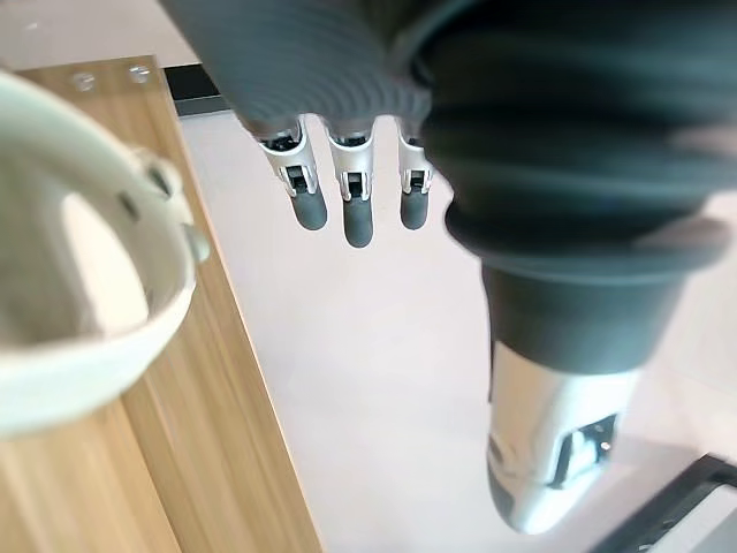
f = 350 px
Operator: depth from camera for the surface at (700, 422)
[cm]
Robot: 47.9
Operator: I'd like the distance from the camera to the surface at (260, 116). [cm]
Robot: 8.6
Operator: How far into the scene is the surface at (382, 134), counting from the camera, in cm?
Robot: 29.6
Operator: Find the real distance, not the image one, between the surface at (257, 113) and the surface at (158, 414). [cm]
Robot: 15.9
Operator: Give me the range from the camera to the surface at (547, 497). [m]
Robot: 0.073
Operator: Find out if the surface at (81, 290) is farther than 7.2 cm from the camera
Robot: yes
